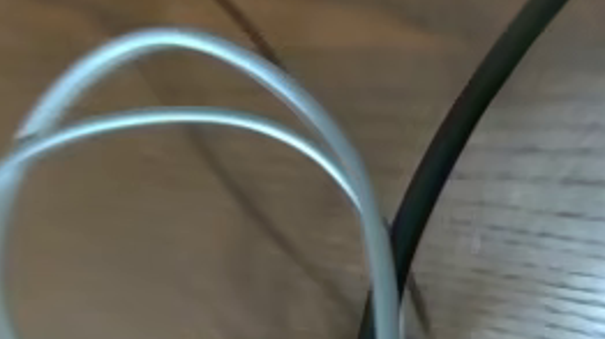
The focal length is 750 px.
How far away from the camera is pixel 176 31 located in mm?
183

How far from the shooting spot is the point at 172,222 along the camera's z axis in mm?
214

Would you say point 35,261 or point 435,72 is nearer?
point 435,72

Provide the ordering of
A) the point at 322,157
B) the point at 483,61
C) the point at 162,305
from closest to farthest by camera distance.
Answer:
the point at 483,61, the point at 322,157, the point at 162,305

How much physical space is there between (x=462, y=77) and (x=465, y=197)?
0.03m

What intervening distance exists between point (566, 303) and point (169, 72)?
0.11m

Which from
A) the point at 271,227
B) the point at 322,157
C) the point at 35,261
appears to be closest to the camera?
the point at 322,157

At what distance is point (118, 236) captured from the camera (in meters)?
0.24

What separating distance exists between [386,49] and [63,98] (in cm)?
11.5

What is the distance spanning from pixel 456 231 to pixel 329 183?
1.27 inches

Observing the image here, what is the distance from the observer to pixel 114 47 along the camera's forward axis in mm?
200

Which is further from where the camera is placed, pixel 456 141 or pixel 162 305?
pixel 162 305

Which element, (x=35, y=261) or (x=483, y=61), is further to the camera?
(x=35, y=261)

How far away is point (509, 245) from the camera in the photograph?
0.15 m

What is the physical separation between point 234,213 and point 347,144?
0.155 feet

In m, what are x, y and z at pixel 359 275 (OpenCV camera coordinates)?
(0.013, 0.025, 0.177)

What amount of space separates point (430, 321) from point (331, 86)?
0.06 m

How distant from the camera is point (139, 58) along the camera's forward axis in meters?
0.20

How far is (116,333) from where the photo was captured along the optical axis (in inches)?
10.33

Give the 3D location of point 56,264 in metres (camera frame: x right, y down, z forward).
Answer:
(-0.088, 0.034, 0.268)

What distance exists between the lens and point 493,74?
13.5 centimetres

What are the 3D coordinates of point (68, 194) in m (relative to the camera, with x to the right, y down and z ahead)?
(-0.076, 0.008, 0.244)

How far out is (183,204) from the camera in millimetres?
208
